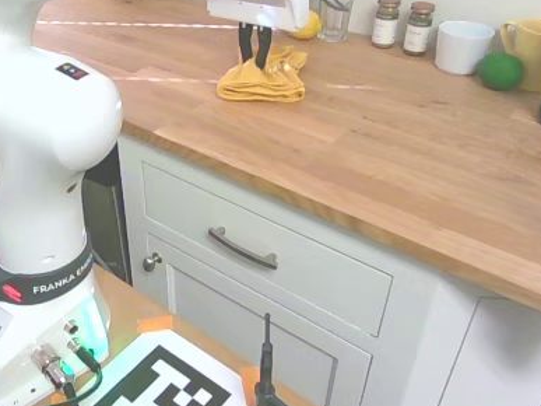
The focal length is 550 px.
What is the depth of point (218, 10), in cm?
104.5
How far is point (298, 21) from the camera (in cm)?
95.2
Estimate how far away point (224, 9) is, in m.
1.035
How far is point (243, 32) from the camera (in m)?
1.040
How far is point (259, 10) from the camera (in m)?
0.990
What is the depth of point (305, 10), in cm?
96.1
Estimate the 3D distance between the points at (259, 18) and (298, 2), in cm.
8.6
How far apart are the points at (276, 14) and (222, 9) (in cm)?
11.5
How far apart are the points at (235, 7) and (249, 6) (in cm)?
3.1
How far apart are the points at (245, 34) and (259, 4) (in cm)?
7.1
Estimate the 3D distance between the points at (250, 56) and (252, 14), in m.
0.091
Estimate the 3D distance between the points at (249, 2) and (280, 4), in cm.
6.3
